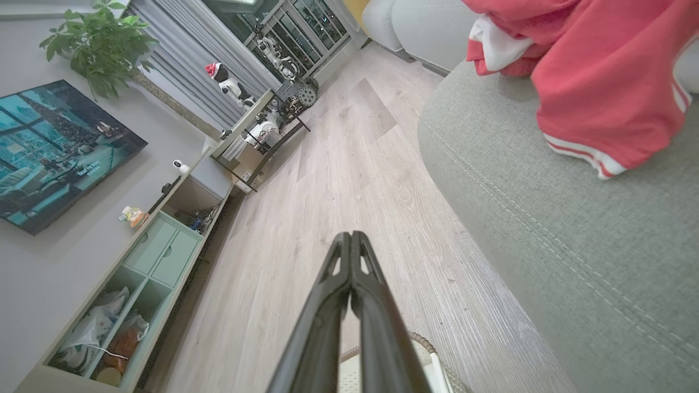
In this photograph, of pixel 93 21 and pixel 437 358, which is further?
pixel 93 21

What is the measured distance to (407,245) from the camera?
30.55 inches

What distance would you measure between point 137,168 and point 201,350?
1624 mm

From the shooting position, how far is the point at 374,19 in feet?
5.769

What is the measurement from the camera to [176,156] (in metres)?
2.510

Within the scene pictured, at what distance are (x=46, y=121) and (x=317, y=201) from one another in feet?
6.397

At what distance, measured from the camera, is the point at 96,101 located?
218.7 centimetres

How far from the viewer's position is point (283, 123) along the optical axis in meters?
3.378

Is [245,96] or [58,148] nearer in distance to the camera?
[58,148]

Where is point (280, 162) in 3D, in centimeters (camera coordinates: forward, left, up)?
(240.4, 60.2, 30.2)

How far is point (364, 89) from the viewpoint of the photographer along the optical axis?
6.748 feet

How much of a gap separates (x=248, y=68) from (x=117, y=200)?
85.80 inches

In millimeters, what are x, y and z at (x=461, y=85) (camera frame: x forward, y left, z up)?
(395, -163, 161)

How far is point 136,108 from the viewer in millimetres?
2460

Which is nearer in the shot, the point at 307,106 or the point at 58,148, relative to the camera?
the point at 58,148

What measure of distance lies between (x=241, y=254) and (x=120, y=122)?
160.9 cm

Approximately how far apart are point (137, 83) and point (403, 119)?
8.252 ft

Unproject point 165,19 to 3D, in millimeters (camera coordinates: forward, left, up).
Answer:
(2934, 2026, 1963)

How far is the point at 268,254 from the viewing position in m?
1.393

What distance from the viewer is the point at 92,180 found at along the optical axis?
1751mm

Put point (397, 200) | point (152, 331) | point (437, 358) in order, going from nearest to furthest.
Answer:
point (437, 358) → point (397, 200) → point (152, 331)

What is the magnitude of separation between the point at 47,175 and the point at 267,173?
4.619 ft

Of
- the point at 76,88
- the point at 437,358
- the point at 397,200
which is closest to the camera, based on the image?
the point at 437,358
